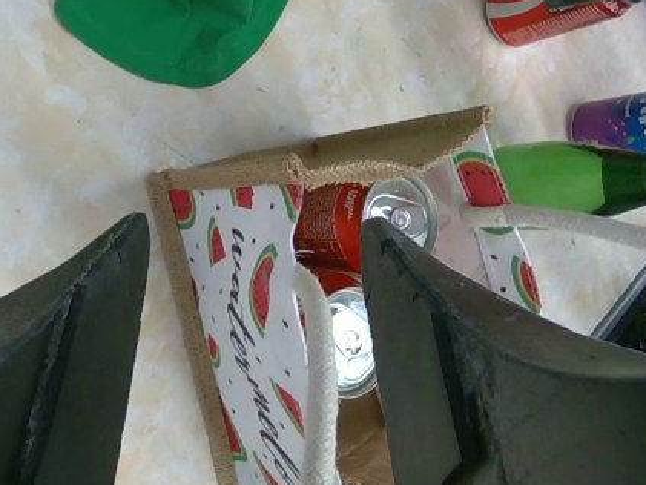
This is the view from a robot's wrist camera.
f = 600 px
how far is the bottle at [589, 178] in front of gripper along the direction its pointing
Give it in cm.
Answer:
About 17.6 cm.
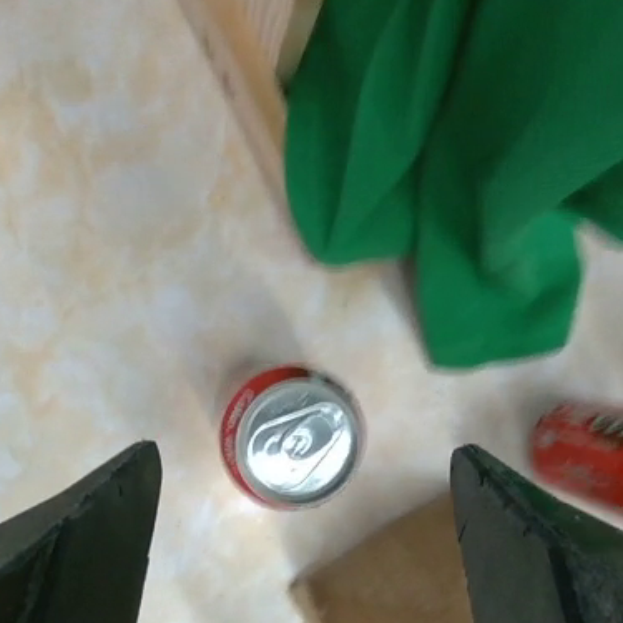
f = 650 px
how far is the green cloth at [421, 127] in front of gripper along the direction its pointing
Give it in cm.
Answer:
About 18.3 cm.
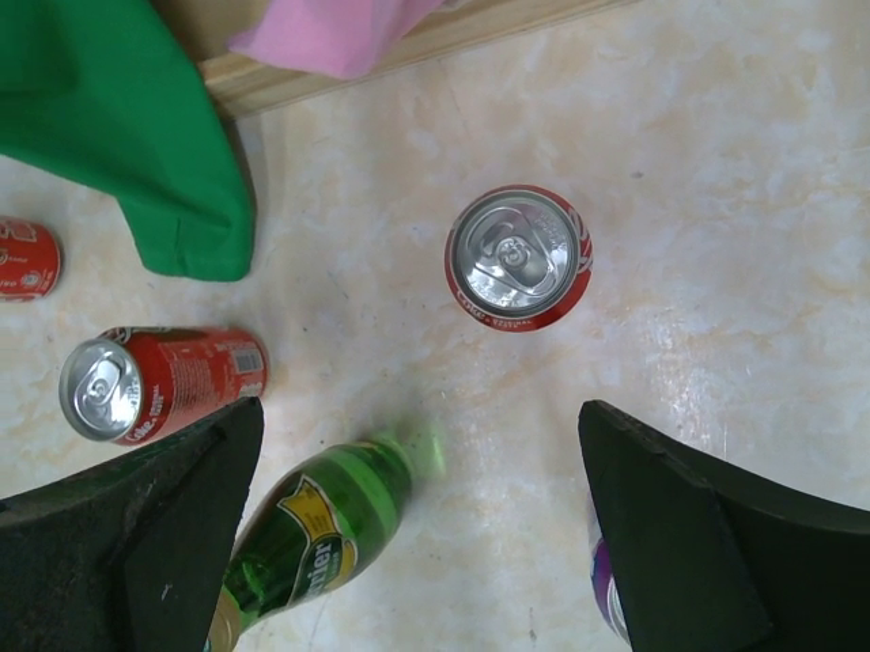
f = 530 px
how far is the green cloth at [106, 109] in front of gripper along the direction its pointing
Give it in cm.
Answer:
About 22.7 cm.
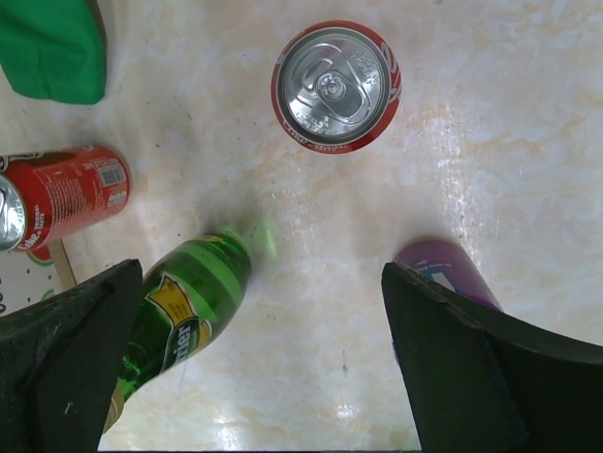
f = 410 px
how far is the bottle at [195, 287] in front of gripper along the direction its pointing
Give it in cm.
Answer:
About 4.6 cm.
